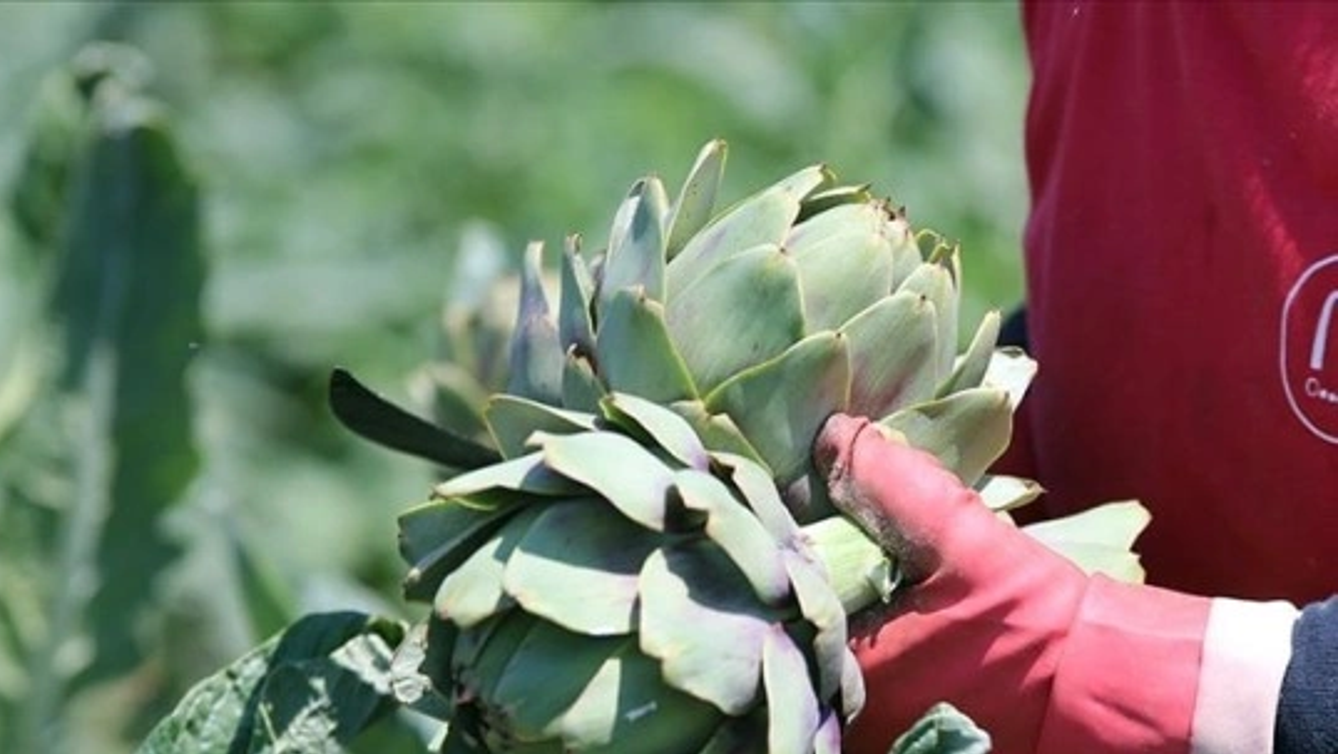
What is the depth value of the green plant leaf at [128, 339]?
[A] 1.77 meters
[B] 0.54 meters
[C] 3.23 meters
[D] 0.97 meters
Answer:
A
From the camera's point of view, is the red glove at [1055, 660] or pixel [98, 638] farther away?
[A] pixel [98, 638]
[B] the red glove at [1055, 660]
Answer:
A
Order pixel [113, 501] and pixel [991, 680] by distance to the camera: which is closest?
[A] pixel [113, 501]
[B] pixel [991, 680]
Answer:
B
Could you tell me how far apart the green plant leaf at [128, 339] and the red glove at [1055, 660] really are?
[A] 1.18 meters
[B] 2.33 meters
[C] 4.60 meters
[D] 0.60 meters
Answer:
D
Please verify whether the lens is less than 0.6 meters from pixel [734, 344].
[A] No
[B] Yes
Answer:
A
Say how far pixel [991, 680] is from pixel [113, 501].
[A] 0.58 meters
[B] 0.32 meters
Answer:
A
